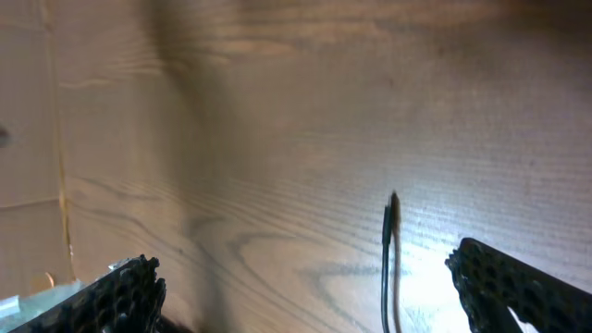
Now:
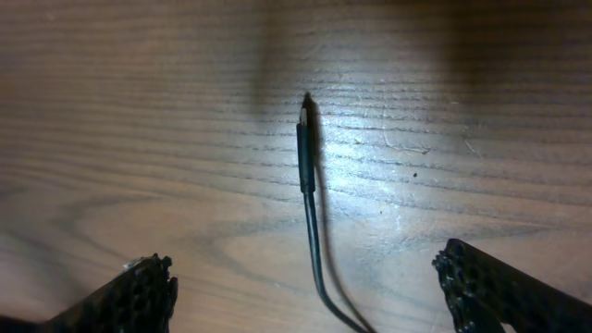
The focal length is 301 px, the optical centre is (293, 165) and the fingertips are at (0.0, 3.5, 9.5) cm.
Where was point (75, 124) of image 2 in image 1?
[269, 188]
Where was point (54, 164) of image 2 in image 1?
[247, 207]
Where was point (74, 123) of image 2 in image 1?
[269, 187]
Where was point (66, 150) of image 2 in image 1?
[258, 200]
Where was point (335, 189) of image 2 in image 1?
[404, 252]
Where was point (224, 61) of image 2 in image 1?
[355, 169]
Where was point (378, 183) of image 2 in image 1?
[429, 251]
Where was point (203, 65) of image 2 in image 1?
[345, 169]
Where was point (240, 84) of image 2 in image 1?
[360, 181]
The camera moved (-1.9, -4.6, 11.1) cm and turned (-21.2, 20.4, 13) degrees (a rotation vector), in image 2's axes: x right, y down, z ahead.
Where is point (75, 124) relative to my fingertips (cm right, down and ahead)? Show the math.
Match in image 1: (269, 188)
Lens distortion: small
Corrected for the turn = (269, 188) rotated by (21.2, -20.4, -13) degrees = (142, 90)
Shift in x = 142 - 75 = 67 px
Pixels from centre = 142 - 293 = -151 px
Depth = (focal length · move right - pixels from centre · move ahead) / shift = (301 · (-1.9) - (-151) · 11.1) / 67 = (-571.9 - (-1676.1)) / 67 = 1104.2 / 67 = 16.5 cm
Right of the camera ≈ -12.1 cm
Down from the camera ≈ -2.3 cm
From the fingertips = (right, down, depth) - fingertips = (-12.1, -2.3, 16.5) - (0.0, 3.5, 9.5) = (-12.1, -5.8, 7.0) cm
Would the fingertips close on that exact spot? no
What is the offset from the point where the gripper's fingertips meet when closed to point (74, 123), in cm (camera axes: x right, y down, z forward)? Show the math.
Match in image 1: (269, 187)
Lens distortion: small
Corrected for the turn = (269, 187) rotated by (21.2, -20.4, -13) degrees = (142, 88)
Shift in x = 142 - 74 = 68 px
Pixels from centre = 142 - 293 = -151 px
Depth = (focal length · move right - pixels from centre · move ahead) / shift = (301 · (-1.9) - (-151) · 11.1) / 68 = (-571.9 - (-1676.1)) / 68 = 1104.2 / 68 = 16.2 cm
Right of the camera = (x - centre x) · depth / focal length = (74 - 293) · 16.2 / 301 = -11.8 cm
Down from the camera = (y - centre y) · depth / focal length = (123 - 165) · 16.2 / 301 = -2.3 cm
From the fingertips = (right, down, depth) - fingertips = (-11.8, -2.3, 16.2) - (0.0, 3.5, 9.5) = (-11.8, -5.8, 6.7) cm
Would the fingertips close on that exact spot? no
